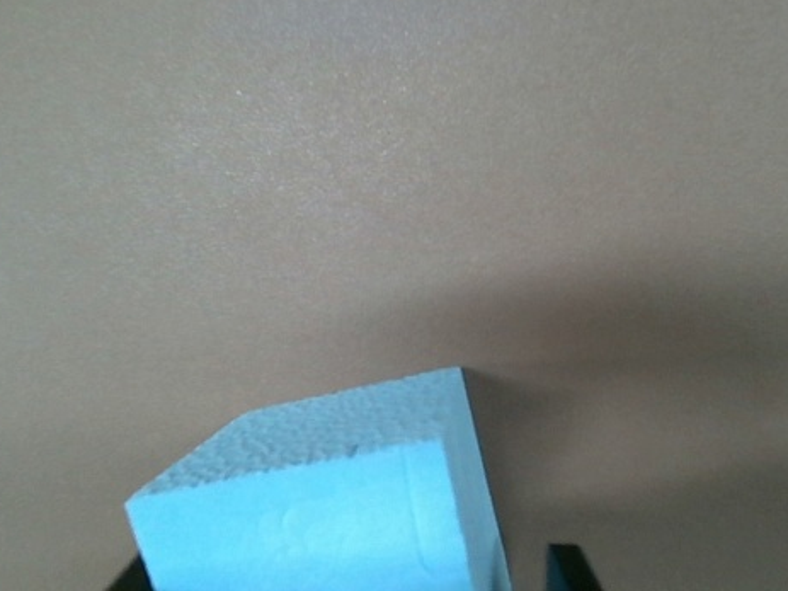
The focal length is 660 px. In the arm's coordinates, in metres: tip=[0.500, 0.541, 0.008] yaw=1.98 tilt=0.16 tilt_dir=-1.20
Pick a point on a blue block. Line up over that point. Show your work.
Blue block: pixel (331, 576)
Going straight down, the gripper lands at: (371, 561)
Error right in the image: about 0.005 m (measured in the arm's xy plane; from this camera angle, the point appears left of the landing spot)
Error up in the image: about 0.023 m (measured in the arm's xy plane; from this camera angle, the point appears below the landing spot)
Image right, in the arm's axes = (cos(yaw), sin(yaw)) = (cos(1.98), sin(1.98)) = (-0.398, 0.917)
Image up, in the arm's axes = (-sin(yaw), cos(yaw)) = (-0.917, -0.398)
Move = error right * image right + error up * image up = 0.005 * (-0.398, 0.917) + 0.023 * (-0.917, -0.398) = (-0.023, -0.005) m
Goal = tip + move = (0.500, 0.541) + (-0.023, -0.005) = (0.477, 0.536) m
Distance to move = sqrt((-0.023)^2 + (-0.005)^2) = 0.024 m
Lined up before moving (within 0.02 m)? 0.024 >= 0.02, so no
